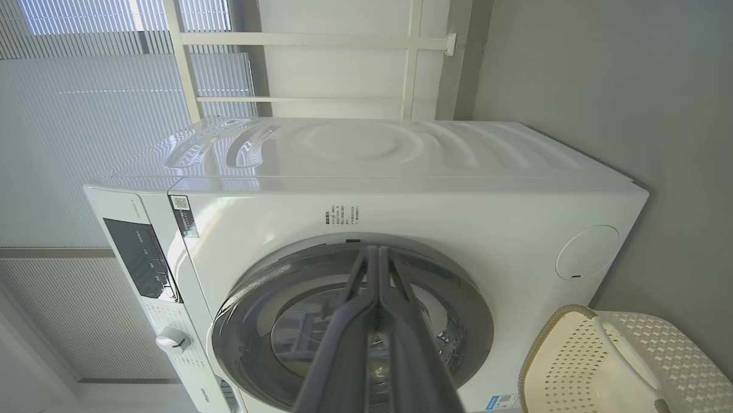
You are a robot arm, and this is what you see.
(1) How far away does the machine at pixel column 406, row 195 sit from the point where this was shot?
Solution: Around 37.5cm
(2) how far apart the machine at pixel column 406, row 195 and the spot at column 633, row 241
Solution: Around 37.8cm
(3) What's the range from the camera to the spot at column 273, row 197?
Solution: Around 36.3cm
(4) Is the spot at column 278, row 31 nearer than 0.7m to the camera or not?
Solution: No
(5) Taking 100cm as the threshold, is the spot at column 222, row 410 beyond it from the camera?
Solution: No
